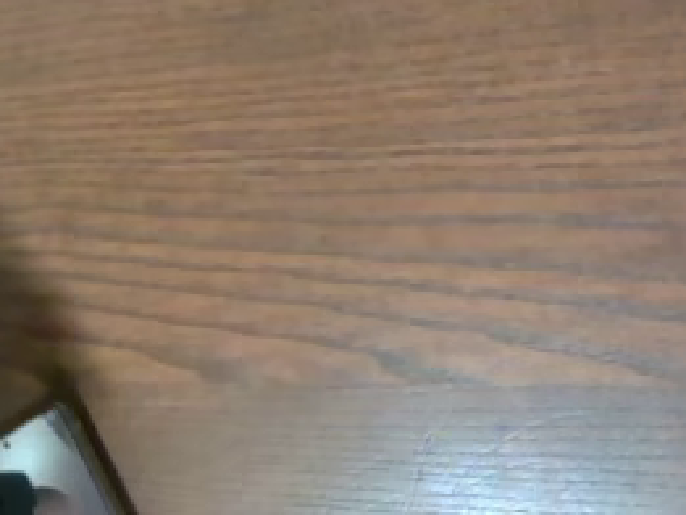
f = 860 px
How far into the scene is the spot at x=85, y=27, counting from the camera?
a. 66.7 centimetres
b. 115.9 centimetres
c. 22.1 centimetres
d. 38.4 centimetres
d. 38.4 centimetres
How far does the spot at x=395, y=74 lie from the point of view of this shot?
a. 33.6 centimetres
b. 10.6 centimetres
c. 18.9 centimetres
a. 33.6 centimetres
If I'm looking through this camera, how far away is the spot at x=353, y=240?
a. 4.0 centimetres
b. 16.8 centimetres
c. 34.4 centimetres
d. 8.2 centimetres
c. 34.4 centimetres
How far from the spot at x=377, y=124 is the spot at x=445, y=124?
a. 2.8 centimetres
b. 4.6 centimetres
a. 2.8 centimetres
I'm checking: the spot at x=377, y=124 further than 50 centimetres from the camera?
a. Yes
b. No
b. No
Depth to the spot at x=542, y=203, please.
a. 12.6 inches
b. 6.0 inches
a. 12.6 inches
